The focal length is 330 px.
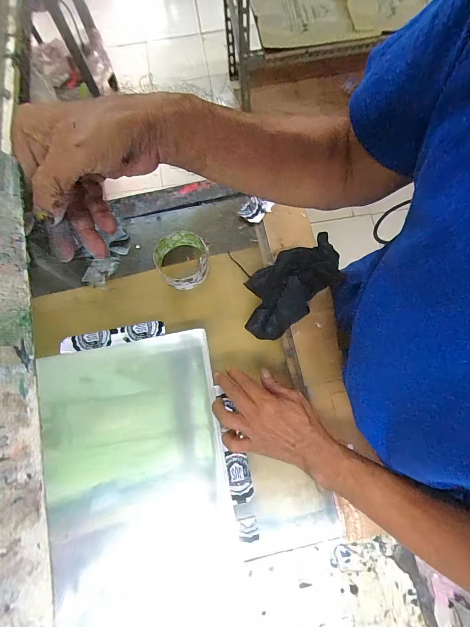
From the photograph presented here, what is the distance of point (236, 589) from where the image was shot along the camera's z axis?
419 millimetres

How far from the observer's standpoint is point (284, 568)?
16.70 inches

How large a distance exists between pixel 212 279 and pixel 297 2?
3.487ft

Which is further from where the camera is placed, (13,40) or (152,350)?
(13,40)

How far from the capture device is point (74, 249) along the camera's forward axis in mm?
271

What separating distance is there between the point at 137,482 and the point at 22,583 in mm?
495

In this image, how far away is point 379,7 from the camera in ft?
3.496

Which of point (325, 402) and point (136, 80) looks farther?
point (136, 80)

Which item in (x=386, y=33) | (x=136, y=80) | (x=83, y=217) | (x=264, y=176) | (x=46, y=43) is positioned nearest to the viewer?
(x=83, y=217)

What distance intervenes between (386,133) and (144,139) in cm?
20.9

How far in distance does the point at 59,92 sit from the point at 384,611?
5.414 ft

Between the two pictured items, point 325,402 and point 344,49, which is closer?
point 325,402

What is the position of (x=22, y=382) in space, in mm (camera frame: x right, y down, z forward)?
(-123, 40, 189)

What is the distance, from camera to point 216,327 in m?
0.549

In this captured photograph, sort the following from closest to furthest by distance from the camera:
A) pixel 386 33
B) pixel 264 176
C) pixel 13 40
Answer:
pixel 264 176 → pixel 13 40 → pixel 386 33

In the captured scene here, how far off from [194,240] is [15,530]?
41.5 cm

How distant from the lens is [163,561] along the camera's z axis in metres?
0.532

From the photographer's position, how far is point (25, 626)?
6.10 inches

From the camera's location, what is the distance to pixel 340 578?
419 millimetres

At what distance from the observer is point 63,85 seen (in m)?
1.198

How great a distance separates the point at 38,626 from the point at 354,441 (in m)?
0.401

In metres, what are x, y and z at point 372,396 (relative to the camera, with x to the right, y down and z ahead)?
(0.154, 0.093, 0.365)

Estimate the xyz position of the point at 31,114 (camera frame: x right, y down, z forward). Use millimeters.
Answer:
(-133, -130, 213)
